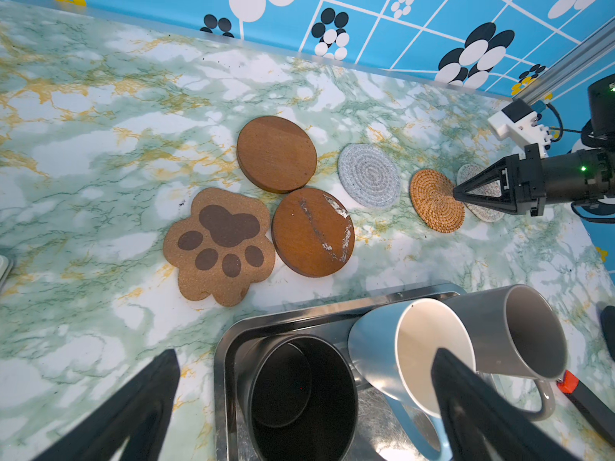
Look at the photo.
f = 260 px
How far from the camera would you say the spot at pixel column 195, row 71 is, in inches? 13.7 in
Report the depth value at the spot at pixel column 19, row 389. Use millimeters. 208 mm
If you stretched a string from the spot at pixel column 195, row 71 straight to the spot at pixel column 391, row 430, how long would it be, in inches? 19.1 in
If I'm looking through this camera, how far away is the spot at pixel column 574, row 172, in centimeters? 30.1 cm
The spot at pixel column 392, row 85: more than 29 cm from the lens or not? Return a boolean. true
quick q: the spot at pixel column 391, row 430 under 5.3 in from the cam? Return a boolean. false
